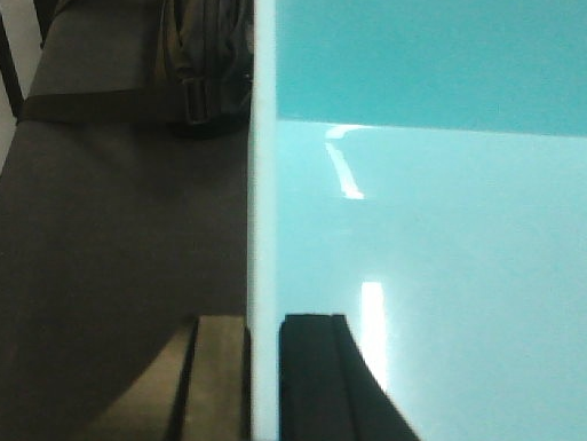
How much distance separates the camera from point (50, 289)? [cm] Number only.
48.2
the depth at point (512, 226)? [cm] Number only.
22.7
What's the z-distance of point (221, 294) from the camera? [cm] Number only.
50.7
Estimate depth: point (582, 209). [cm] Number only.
23.3
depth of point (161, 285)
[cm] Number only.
50.4
